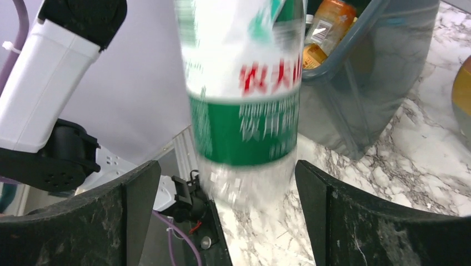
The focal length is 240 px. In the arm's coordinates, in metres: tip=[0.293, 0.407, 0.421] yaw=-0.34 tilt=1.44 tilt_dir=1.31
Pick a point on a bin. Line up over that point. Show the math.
Bin: at (355, 88)
Spot straight below the gripper: (345, 238)
Offset right in the picture ≈ 0.087 m
Offset up in the picture ≈ 0.131 m
Picture right, in the arm's axes = (cos(yaw), sin(yaw)) = (cos(-0.34), sin(-0.34)) = (0.943, -0.333)
Picture up, in the arm's axes = (-sin(yaw), cos(yaw)) = (0.333, 0.943)
Move = offset right × picture right + offset up × picture up = 0.087 × (0.943, -0.333) + 0.131 × (0.333, 0.943) = (0.126, 0.095) m
New position = tip + move = (0.293, 0.407) + (0.126, 0.095) = (0.419, 0.502) m
Length of the move = √(0.126² + 0.095²) = 0.158 m
Already lined up (within 0.02 m)? 0.158 ≥ 0.02, so no
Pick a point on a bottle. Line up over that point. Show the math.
Bottle: at (336, 13)
Spot straight below the gripper: (345, 238)
Offset right in the picture ≈ 0.099 m (as if seen from straight overhead; perspective puts the point's pixel left of the landing spot)
Offset up in the picture ≈ 0.325 m
Picture right, in the arm's axes = (cos(yaw), sin(yaw)) = (cos(-0.34), sin(-0.34)) = (0.943, -0.333)
Picture up, in the arm's axes = (-sin(yaw), cos(yaw)) = (0.333, 0.943)
Move = offset right × picture right + offset up × picture up = 0.099 × (0.943, -0.333) + 0.325 × (0.333, 0.943) = (0.202, 0.274) m
New position = tip + move = (0.293, 0.407) + (0.202, 0.274) = (0.495, 0.681) m
Length of the move = √(0.202² + 0.274²) = 0.340 m
Already lined up (within 0.02 m)? 0.340 ≥ 0.02, so no
